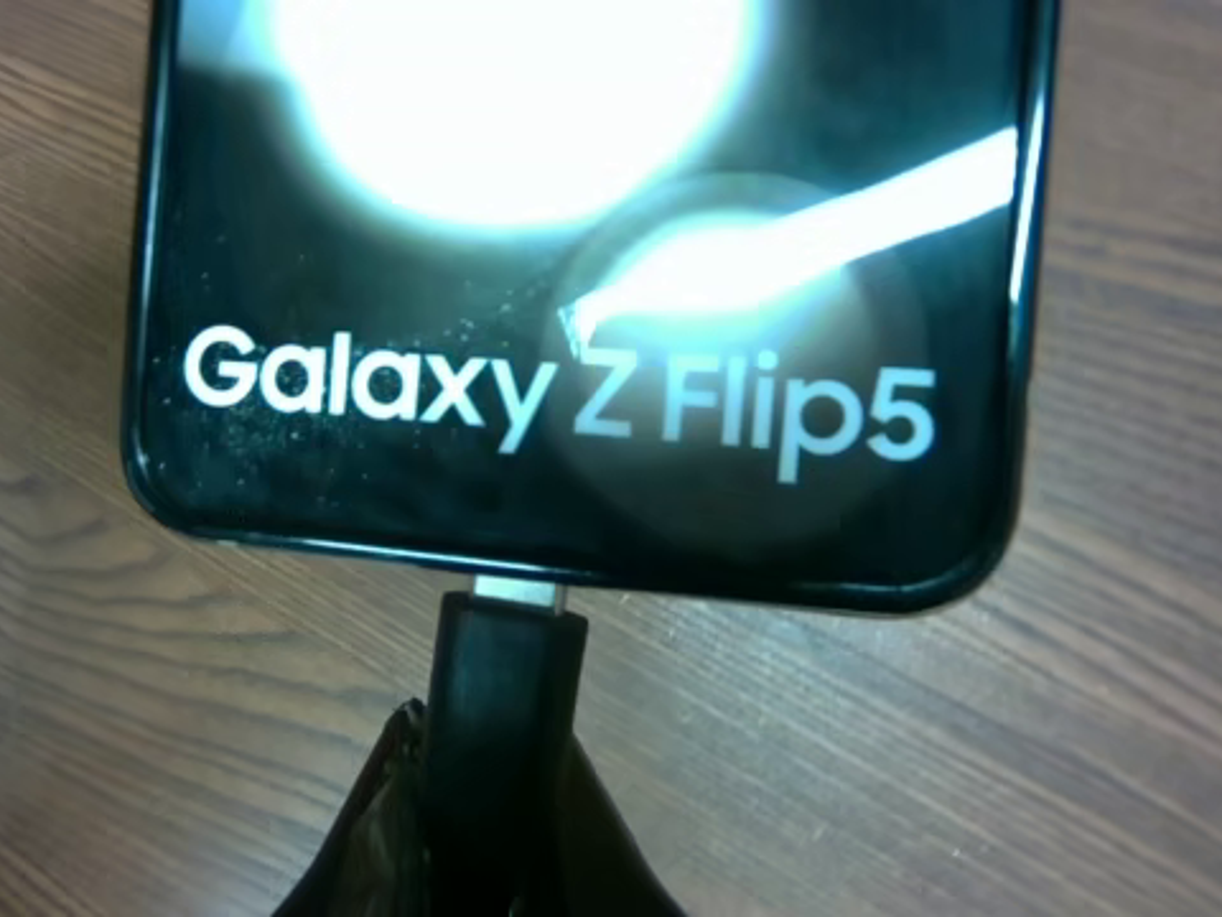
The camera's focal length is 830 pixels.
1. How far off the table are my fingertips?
about 20.5 cm
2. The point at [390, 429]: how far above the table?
about 23.8 cm
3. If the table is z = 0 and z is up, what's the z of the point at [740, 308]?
about 24.0 cm
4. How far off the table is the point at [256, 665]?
about 0.0 cm
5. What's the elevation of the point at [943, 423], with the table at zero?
about 23.7 cm
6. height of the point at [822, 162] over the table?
about 24.3 cm
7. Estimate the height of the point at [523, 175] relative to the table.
about 24.4 cm
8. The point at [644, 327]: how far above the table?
about 24.0 cm
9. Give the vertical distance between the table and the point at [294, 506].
about 23.7 cm
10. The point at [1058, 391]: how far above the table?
about 0.0 cm
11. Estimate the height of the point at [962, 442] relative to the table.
about 23.6 cm
